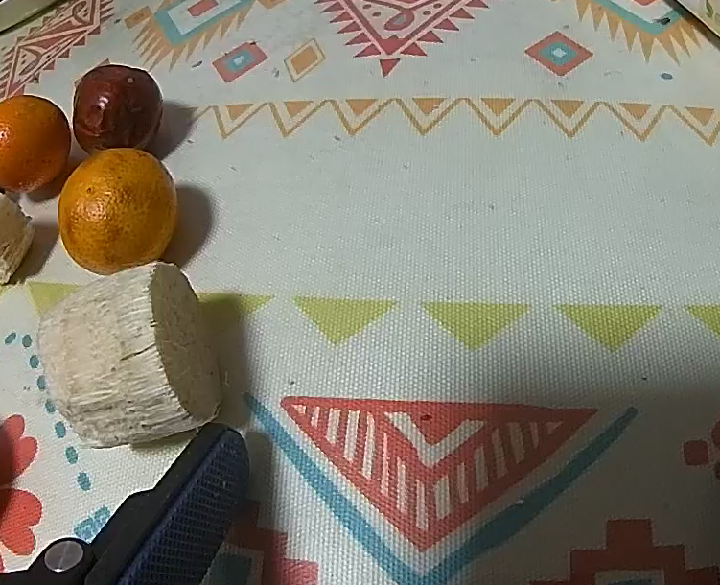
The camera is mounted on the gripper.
What depth would a depth sensor at the camera report for point [594, 81] (cm)? Just the number.
16.5
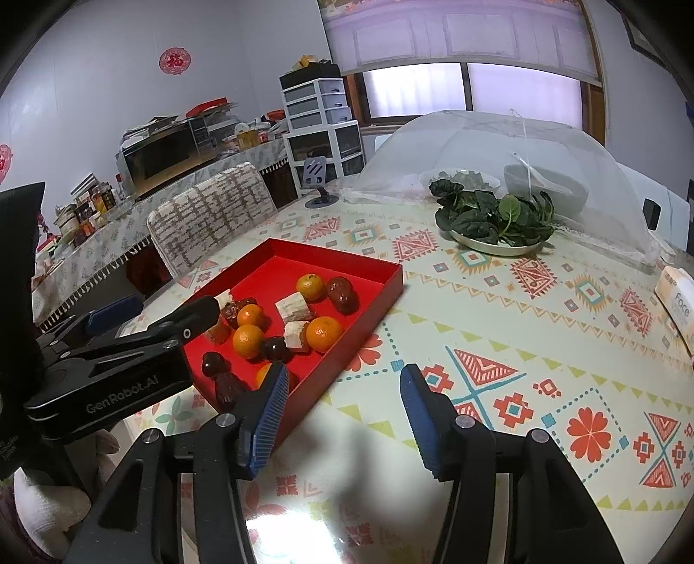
What depth would a depth sensor at the camera report for point [330, 500] (cm)? Just the number.
15.2
